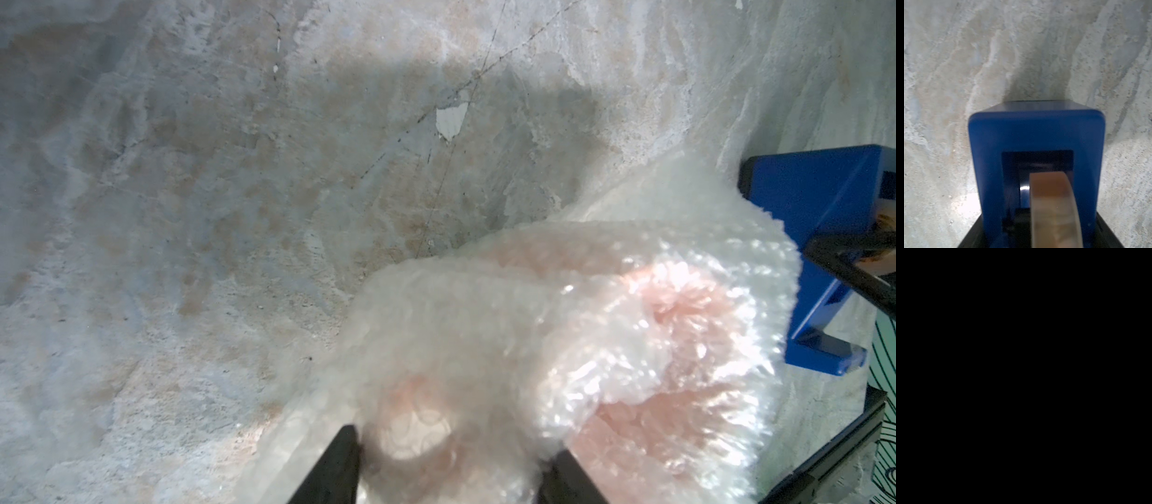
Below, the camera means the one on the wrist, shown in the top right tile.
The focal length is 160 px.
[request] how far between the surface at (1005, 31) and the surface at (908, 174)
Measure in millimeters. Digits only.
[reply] 144
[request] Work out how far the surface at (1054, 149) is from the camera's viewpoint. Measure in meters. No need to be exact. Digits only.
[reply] 0.06
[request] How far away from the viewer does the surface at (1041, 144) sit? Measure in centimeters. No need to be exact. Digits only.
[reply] 6
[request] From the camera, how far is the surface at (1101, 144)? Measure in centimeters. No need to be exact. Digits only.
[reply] 6
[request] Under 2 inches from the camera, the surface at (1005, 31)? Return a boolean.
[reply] False
